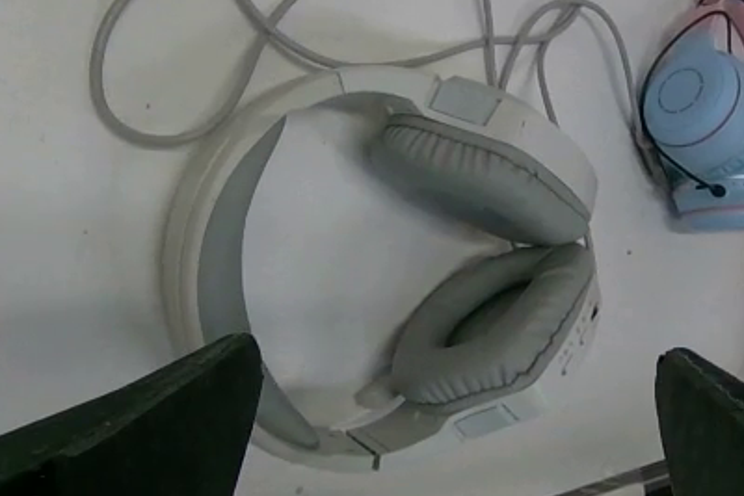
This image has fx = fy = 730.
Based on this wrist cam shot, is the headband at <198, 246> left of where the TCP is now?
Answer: yep
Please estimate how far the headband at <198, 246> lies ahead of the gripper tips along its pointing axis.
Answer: About 0.095 m, forward only.
